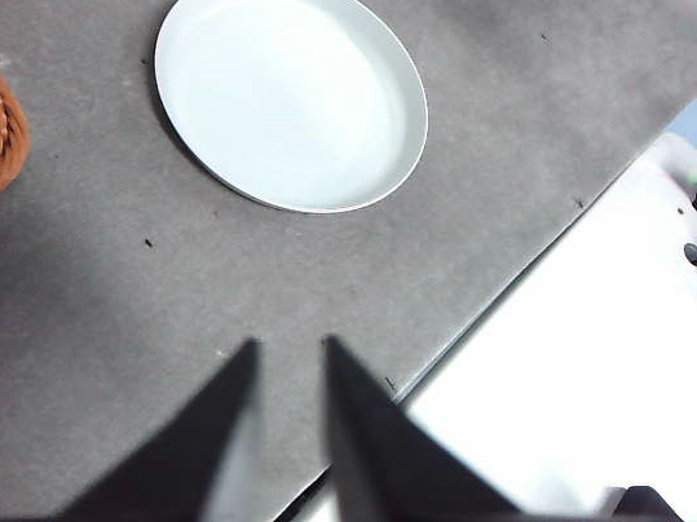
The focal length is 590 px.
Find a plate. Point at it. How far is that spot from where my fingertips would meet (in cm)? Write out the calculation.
Where the fingertips would meet: pixel (297, 353), depth ≈ 12.3 cm
Plate: pixel (290, 89), depth ≈ 39.8 cm
Ahead = object depth − fingertip depth = 39.8 − 12.3 = 27.5 cm
Right of the fingertips ≈ -0.3 cm
Down from the fingertips ≈ -11.3 cm
Distance = √(ahead² + right² + down²) = √(27.5² + (-0.3)² + (-11.3)²) = 29.7 cm
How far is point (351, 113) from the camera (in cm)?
40.7
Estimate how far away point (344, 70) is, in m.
0.421
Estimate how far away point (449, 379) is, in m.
0.356
